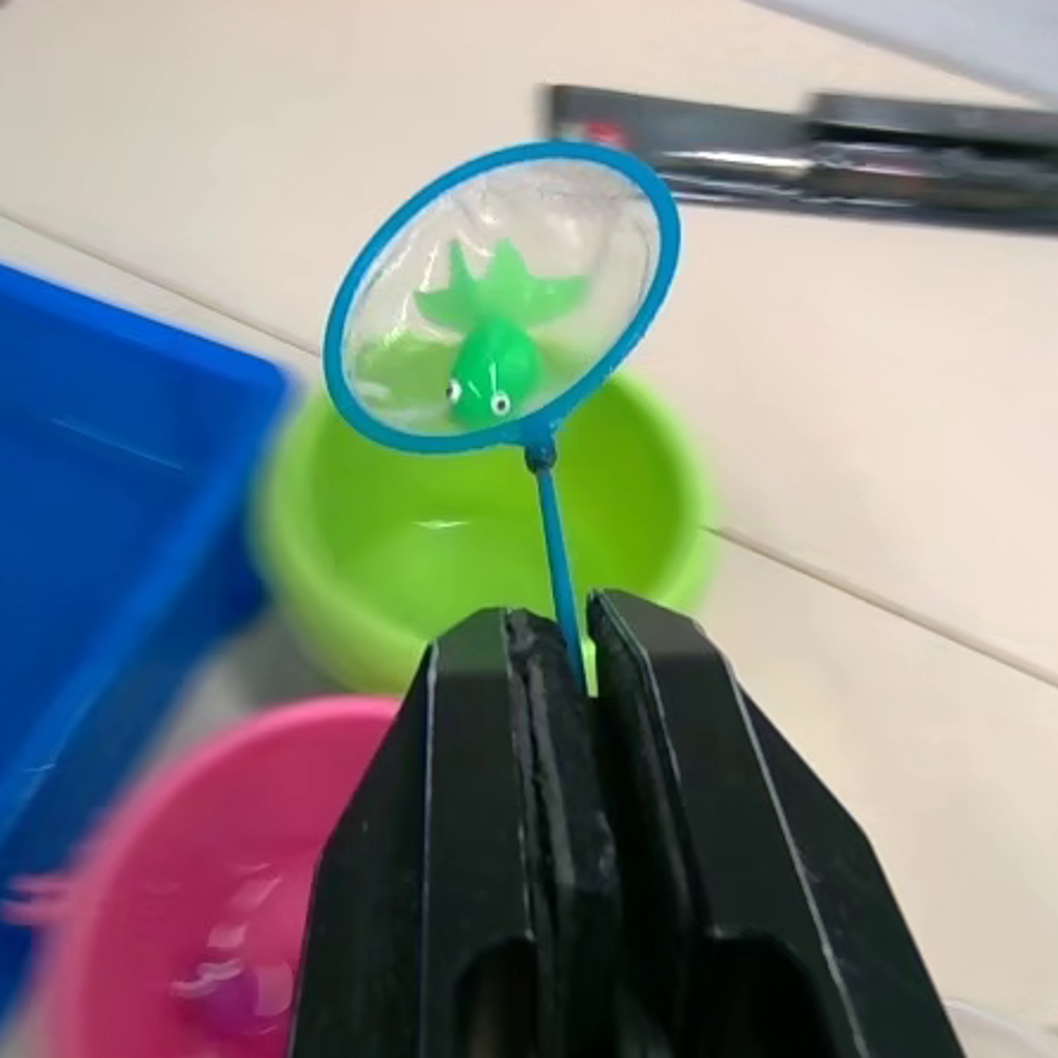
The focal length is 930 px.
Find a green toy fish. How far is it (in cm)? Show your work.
Pixel: (494, 304)
Endpoints: (446, 395), (521, 257)
Size in pixels = √((521 − 446)² + (395 − 257)²) = 157 px
Physical size ≈ 3.3 cm
Depth = focal length × physical size ÷ size in pixels = 930 × 3.3 ÷ 157 = 19.5 cm
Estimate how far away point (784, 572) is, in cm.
33.6
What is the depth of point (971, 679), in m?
0.319
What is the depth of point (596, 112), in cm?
46.3
